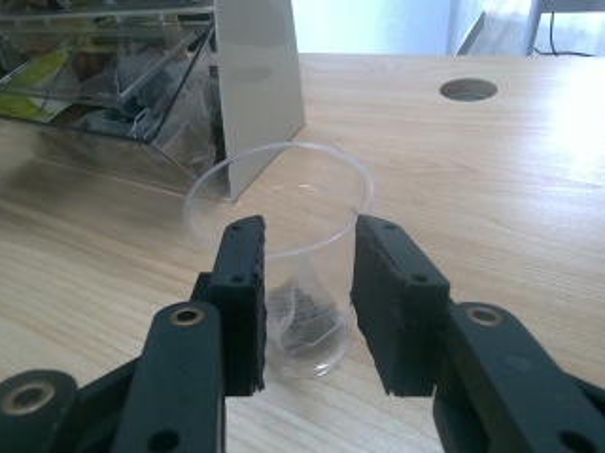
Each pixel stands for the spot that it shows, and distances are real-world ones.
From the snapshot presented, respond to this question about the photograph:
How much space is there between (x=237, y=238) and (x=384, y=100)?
0.344 m

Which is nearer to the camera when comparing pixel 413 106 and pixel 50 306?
pixel 50 306

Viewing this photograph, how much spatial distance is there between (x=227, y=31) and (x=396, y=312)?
0.237 meters

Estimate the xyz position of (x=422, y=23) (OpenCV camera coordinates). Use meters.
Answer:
(0.480, -0.818, 1.680)

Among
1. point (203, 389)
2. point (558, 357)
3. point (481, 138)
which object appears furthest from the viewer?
point (481, 138)

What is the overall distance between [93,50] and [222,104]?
0.145 m

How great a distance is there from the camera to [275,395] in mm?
192

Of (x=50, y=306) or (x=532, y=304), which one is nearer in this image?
(x=532, y=304)

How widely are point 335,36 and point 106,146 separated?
180.0cm

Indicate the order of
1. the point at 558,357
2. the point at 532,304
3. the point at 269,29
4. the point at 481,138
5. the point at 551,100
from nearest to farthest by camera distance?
1. the point at 558,357
2. the point at 532,304
3. the point at 269,29
4. the point at 481,138
5. the point at 551,100

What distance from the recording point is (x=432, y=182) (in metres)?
0.297

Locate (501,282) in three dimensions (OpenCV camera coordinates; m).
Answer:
(0.106, 0.030, 0.226)

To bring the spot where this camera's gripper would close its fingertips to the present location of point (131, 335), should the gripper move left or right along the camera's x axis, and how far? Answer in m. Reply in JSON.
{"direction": "left", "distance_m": 0.098}

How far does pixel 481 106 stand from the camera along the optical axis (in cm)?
36.8

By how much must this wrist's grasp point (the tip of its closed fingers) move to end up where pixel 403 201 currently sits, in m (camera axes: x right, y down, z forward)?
(0.067, -0.024, 0.173)

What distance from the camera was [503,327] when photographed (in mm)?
69

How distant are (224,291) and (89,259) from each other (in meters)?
0.246

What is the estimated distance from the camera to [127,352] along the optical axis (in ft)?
0.715

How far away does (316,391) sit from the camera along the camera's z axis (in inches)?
7.55

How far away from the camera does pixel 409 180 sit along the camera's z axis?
30.2 cm

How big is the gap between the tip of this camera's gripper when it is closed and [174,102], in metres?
0.170

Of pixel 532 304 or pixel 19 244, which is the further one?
pixel 19 244

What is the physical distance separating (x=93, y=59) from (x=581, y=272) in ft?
1.206

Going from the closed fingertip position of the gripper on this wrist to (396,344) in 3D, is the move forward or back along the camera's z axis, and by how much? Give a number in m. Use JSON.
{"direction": "back", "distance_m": 0.035}

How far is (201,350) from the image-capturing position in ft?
0.199

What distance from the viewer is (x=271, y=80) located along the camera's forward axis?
0.318m

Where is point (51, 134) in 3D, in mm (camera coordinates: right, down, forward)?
(-195, -71, 306)
